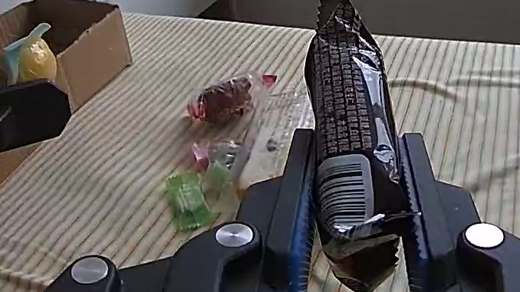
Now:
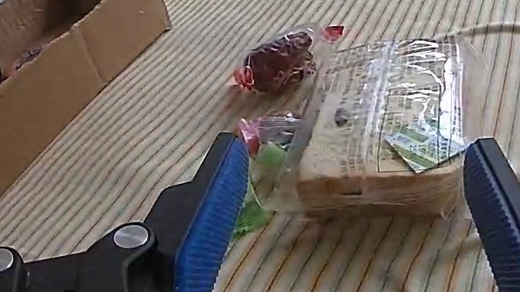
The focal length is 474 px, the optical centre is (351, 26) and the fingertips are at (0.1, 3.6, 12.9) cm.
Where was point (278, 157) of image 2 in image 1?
[222, 173]
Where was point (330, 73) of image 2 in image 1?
[264, 111]
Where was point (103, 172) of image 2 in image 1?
[81, 180]
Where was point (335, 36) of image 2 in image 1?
[269, 83]
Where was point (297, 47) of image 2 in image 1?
[240, 90]
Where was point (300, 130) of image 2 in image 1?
[240, 154]
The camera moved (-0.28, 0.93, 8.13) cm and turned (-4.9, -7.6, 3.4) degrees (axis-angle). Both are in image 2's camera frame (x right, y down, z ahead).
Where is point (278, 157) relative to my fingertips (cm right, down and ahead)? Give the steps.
Match in image 1: (222, 173)
Lens distortion: too large to triangulate
Depth by eye ≈ 23.4 cm
Right of the camera ≈ -3.8 cm
Down from the camera ≈ 6.7 cm
Offset = (right, down, depth) - fingertips = (-3.8, 6.7, 23.4) - (0.1, 3.6, 12.9) = (-3.9, 3.1, 10.5) cm
If I closed now, would that point be between the fingertips? no
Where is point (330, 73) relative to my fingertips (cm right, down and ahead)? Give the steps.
Match in image 1: (264, 111)
Lens distortion: small
Corrected for the turn = (264, 111) rotated by (4.9, 7.6, -3.4) degrees = (332, 72)
Shift in x = 332 - 330 = 2 px, too small to triangulate
Depth by eye ≈ 26.3 cm
Right of the camera = (x - centre x) * depth / focal length = (330 - 351) * 26.3 / 474 = -1.2 cm
Down from the camera = (y - centre y) * depth / focal length = (73 - 26) * 26.3 / 474 = 2.6 cm
Offset = (right, down, depth) - fingertips = (-1.2, 2.6, 26.3) - (0.1, 3.6, 12.9) = (-1.3, -1.0, 13.4) cm
If I closed now, would that point be between the fingertips? no
